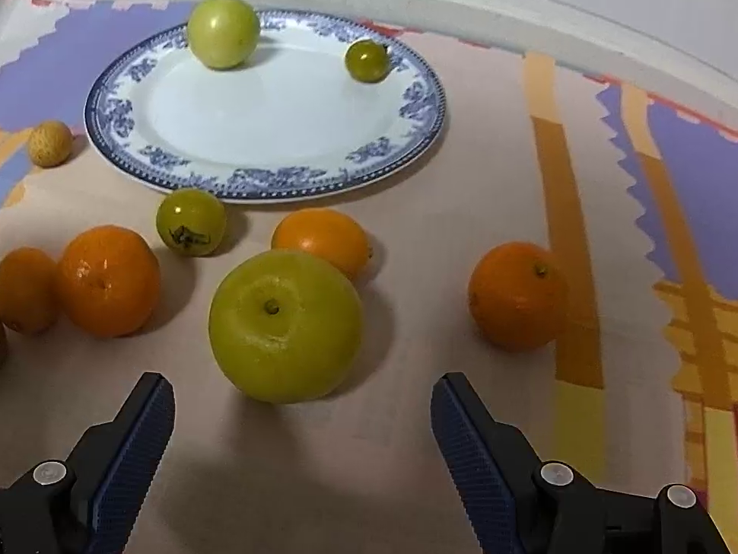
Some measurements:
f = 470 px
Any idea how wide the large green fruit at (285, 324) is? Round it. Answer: 5 cm
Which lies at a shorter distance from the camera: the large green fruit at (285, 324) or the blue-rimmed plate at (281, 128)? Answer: the large green fruit
